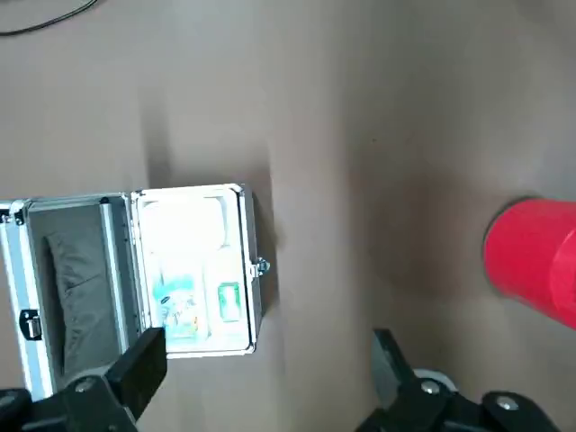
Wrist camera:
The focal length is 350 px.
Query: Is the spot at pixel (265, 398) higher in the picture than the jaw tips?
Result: No.
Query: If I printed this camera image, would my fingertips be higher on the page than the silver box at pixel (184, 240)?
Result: No.
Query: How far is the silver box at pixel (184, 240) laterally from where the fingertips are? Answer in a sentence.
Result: To line the gripper up with the silver box, it needs to move 150 millimeters left.
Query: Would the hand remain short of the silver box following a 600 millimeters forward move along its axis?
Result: no
